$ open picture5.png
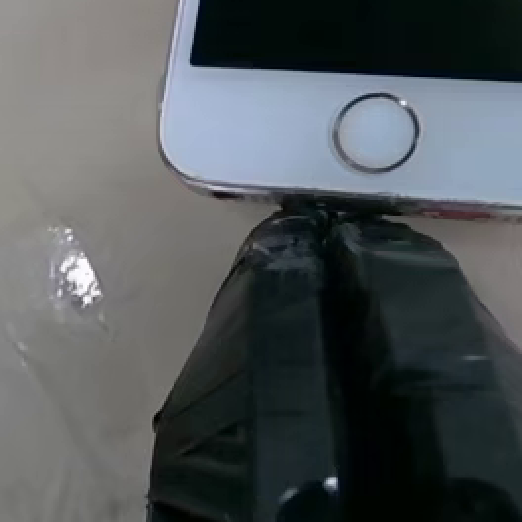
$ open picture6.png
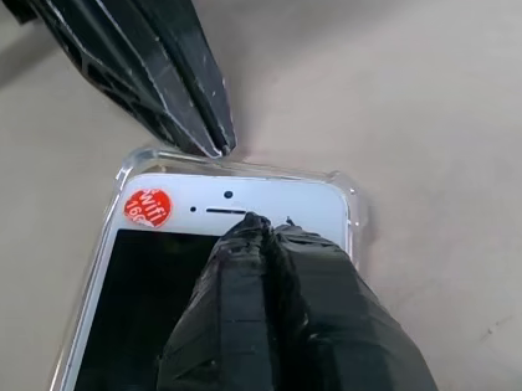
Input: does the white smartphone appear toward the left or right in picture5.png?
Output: right
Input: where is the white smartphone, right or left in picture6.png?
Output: left
